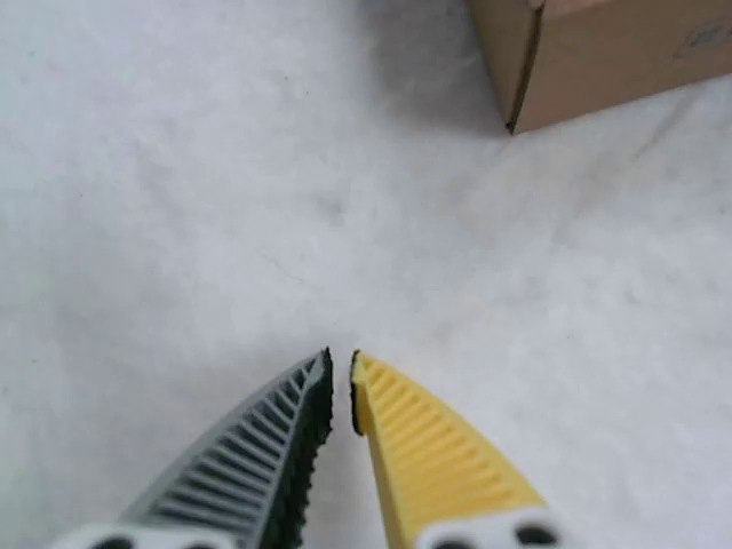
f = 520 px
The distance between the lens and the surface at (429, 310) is 146 mm.
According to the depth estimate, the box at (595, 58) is 120 mm from the camera.
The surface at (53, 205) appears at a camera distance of 164 mm.
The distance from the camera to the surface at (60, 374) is 158 mm.
